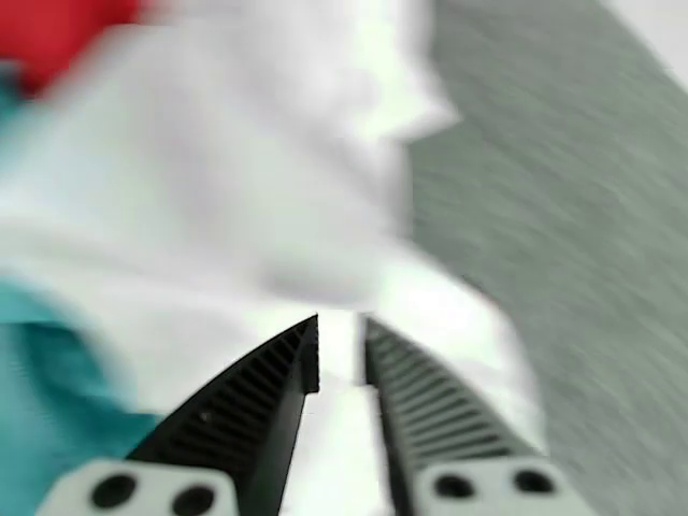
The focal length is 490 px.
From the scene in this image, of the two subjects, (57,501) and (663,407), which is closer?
(57,501)

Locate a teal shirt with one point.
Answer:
(43, 367)

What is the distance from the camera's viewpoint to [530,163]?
255 millimetres

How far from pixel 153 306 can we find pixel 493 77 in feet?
0.668

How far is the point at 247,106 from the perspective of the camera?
233mm

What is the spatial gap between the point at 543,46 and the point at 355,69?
0.340 ft

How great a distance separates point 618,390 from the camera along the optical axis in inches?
10.19

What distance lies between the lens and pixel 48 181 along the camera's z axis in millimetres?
214

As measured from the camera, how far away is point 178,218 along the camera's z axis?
22.5 centimetres

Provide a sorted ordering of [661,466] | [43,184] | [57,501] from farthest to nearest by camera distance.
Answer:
1. [661,466]
2. [43,184]
3. [57,501]

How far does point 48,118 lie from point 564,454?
30.6cm

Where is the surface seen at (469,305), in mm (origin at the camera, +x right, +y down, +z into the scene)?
(67, 27, 245)

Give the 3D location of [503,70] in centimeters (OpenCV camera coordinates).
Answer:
(8.8, -9.5, 25.6)

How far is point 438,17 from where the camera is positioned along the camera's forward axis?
25.3cm

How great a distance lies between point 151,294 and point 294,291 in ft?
0.210

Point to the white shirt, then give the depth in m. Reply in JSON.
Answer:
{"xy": [270, 194], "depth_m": 0.233}

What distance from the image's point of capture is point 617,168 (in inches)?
10.30

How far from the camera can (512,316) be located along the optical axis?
0.248 meters

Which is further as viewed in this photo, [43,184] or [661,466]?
[661,466]
